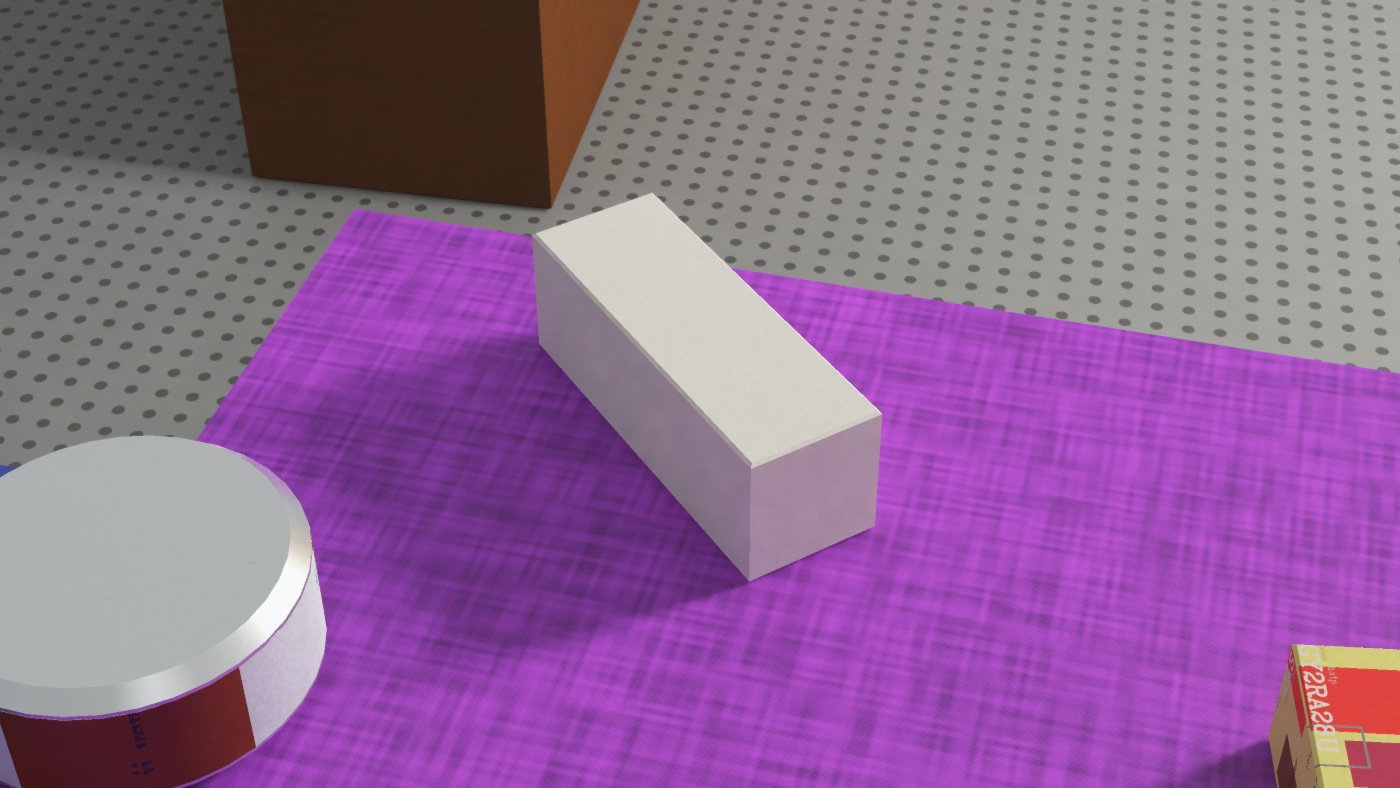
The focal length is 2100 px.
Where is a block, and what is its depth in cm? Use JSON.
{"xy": [707, 384], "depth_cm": 49.1}
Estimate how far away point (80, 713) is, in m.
0.422
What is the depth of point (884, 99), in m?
1.887
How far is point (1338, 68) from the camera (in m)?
1.923
